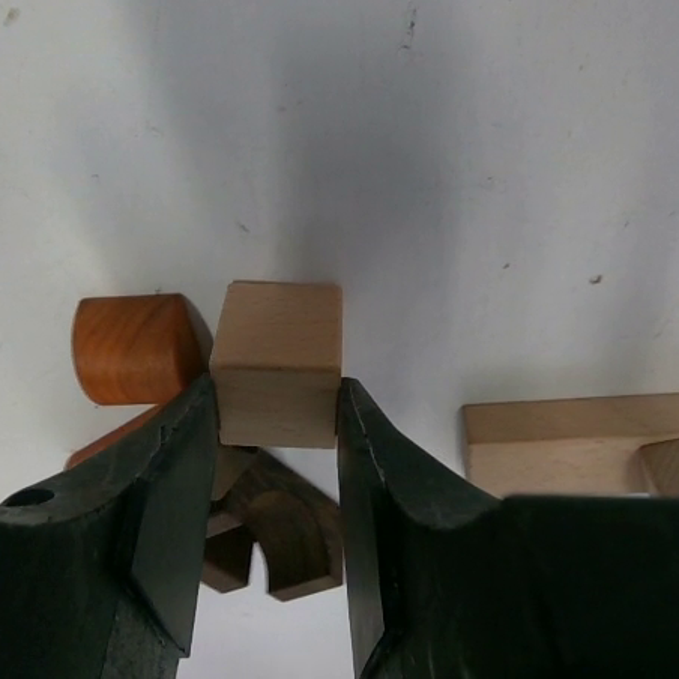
If the light tan wooden bar were shoved sideways into the reddish-brown rounded wooden block seen at (x=134, y=349), which side of the light tan wooden bar would take the hit, right or left, as the camera sees it?
Left
To get the reddish-brown rounded wooden block seen at (x=134, y=349) sliding away from the light tan wooden bar, which side of it do I hit, right or left, camera view?
Right
